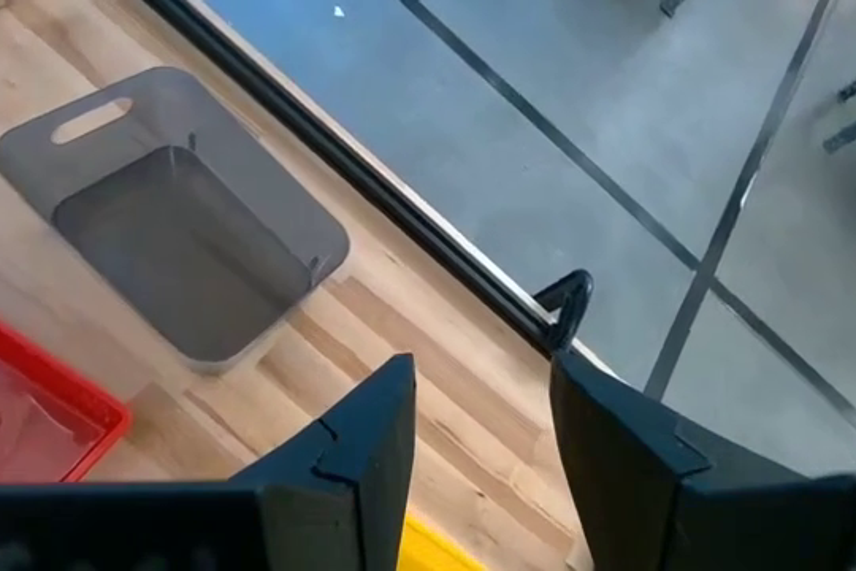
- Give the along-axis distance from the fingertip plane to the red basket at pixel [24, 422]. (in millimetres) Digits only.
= 179
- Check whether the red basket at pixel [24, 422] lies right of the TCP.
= No.
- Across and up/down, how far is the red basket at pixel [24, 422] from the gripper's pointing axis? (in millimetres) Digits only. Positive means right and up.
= (-277, -140)
